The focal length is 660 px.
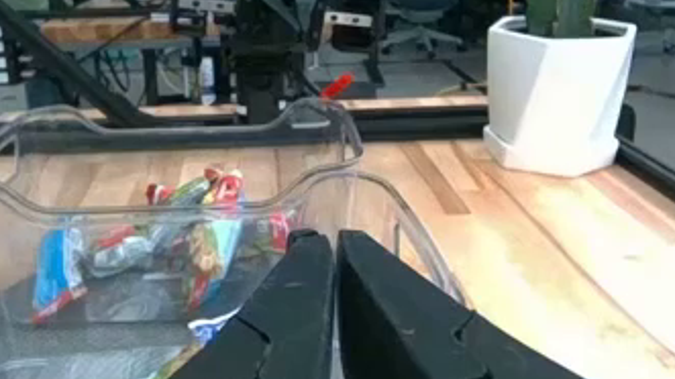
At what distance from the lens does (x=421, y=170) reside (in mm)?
691

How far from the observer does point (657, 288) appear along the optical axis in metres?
0.478

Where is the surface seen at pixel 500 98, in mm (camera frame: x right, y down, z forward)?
(164, -93, 688)

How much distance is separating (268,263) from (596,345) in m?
0.216

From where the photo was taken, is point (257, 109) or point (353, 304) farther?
point (257, 109)

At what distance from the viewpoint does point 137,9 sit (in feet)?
5.753

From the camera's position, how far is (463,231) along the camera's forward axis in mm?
560

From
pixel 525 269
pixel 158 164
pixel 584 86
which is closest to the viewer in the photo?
pixel 525 269

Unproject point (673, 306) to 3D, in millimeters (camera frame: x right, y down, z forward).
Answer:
(218, 76, 456)

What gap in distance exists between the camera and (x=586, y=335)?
0.425m

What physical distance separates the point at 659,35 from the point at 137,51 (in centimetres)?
444.4

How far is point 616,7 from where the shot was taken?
5.092 metres

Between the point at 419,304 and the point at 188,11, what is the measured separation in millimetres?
516

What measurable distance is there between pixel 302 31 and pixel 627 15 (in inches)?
202.09

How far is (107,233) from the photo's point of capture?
0.472 m

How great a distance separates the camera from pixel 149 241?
475 millimetres

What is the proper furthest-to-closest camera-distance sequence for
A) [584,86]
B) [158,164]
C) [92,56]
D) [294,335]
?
[92,56] > [158,164] > [584,86] > [294,335]

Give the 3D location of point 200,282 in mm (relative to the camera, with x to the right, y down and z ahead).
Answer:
(-89, 60, 431)

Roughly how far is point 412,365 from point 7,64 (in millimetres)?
1909

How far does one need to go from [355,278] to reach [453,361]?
2.4cm

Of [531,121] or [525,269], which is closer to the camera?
[525,269]

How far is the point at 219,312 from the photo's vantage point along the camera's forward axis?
0.422 metres

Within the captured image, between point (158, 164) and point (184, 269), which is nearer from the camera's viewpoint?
point (184, 269)
